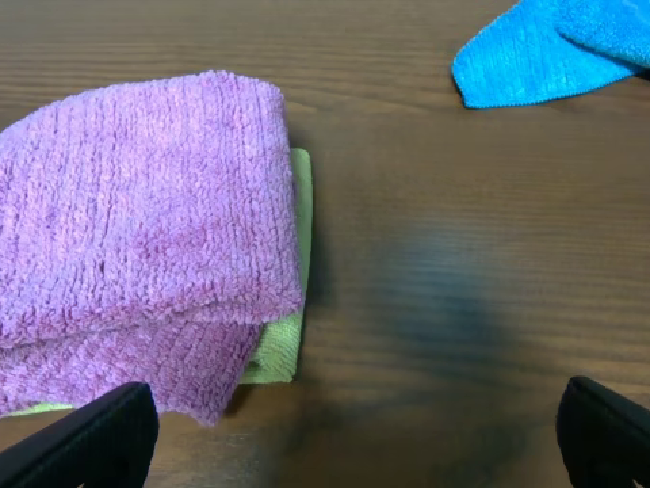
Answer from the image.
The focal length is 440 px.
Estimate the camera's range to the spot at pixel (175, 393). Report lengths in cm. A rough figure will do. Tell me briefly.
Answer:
Close to 16 cm.
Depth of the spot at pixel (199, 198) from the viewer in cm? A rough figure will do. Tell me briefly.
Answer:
About 18 cm from the camera.
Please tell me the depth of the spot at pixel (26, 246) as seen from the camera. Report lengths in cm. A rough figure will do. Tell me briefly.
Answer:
Somewhere near 17 cm.
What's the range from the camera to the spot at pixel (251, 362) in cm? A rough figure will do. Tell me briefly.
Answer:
Depth: 19 cm.
